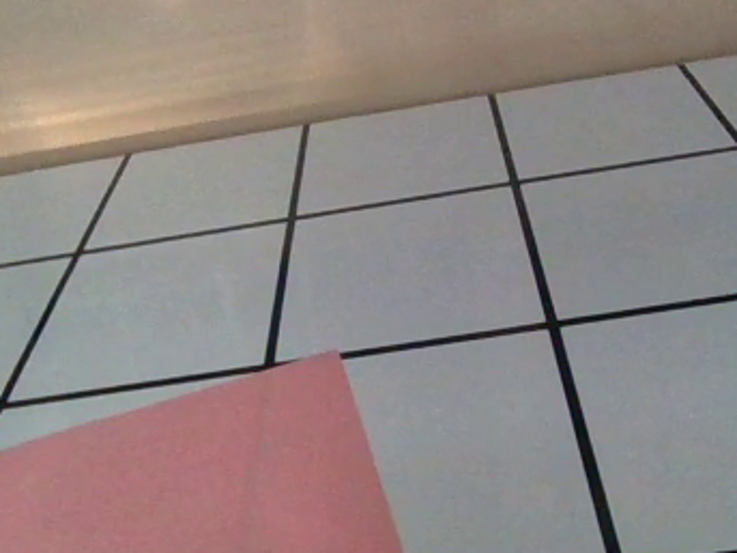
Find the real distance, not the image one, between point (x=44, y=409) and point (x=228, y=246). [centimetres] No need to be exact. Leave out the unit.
11
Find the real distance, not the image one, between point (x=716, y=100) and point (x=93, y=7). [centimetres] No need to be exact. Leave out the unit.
33
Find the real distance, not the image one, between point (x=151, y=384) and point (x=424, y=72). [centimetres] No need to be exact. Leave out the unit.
25
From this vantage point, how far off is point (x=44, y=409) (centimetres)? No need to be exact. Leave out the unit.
31
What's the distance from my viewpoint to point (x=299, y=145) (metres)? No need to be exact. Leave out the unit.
0.45
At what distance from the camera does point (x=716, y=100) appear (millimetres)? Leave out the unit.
402
